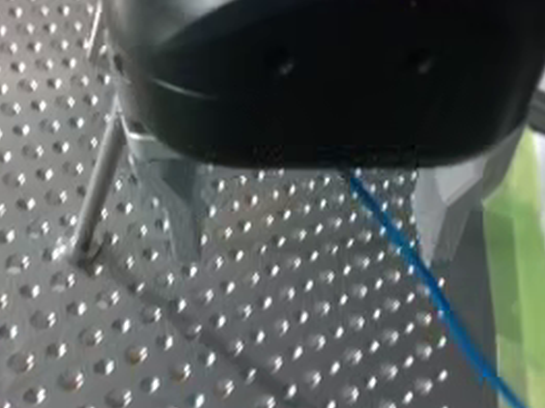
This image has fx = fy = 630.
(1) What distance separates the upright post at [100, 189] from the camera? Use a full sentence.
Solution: The distance from the camera to the upright post at [100, 189] comes out to 252mm.
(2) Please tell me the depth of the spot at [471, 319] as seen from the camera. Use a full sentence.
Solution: As far as I can tell, the spot at [471, 319] is 357mm from the camera.
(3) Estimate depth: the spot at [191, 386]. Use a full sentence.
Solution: The camera sees the spot at [191, 386] at a depth of 266mm.
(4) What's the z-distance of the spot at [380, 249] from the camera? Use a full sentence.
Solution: The distance between the lens and the spot at [380, 249] is 362mm.
